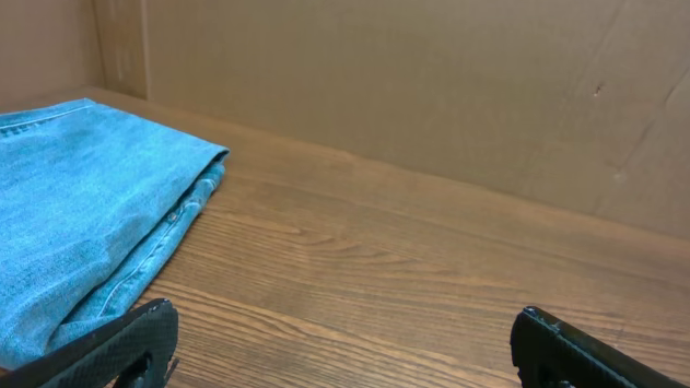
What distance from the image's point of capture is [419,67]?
0.55 m

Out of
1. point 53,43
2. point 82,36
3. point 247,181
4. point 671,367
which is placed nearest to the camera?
point 671,367

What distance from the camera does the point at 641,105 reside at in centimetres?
52.5

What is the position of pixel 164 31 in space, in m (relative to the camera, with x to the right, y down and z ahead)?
(-0.295, -0.266, 0.578)

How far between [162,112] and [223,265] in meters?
0.40

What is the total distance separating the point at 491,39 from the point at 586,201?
1.074 ft

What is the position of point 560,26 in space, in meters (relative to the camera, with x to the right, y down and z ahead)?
(0.303, -0.235, 0.492)

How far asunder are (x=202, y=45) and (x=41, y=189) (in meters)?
0.35

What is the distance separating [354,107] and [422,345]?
401 mm

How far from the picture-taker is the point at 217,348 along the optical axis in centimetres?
26.1

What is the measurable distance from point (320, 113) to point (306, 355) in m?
0.42

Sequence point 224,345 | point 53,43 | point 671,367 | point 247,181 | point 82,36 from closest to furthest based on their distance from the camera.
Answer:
point 224,345 → point 671,367 → point 247,181 → point 53,43 → point 82,36

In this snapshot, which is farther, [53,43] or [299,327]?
[53,43]

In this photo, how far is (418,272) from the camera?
0.38 meters

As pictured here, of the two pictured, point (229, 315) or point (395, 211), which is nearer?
point (229, 315)

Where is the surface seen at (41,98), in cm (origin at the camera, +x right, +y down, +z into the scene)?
(-48.3, -15.1, 56.3)

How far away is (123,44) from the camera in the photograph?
60.5 cm

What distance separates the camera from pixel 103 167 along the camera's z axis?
1.206 ft

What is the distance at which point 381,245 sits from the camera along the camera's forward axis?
0.41 m

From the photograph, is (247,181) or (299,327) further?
(247,181)

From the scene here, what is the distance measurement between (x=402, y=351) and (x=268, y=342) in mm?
109

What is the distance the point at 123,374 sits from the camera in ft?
0.26

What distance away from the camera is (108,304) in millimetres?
260
